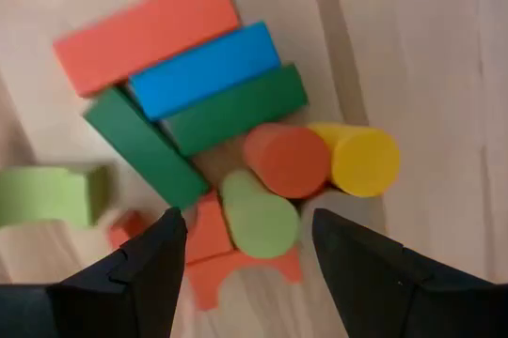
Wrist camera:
To swap the places of the yellow cylinder seen at [365, 153] and the green bar seen at [259, 101], which way in the image must the green bar seen at [259, 101] move, left or right? -> right
If the image were rotated 180 degrees in its own plane, which side of the yellow cylinder seen at [365, 153] would the blue bar seen at [219, 65] be on, left or right? -> right
Moving your eyes upward from the bottom of the picture, which do you hit first: the yellow cylinder seen at [365, 153] or the blue bar seen at [219, 65]? -> the yellow cylinder
If the gripper ignored the item closer to the image's bottom edge, which of the blue bar seen at [219, 65] or the yellow cylinder seen at [365, 153] would it pick? -> the blue bar
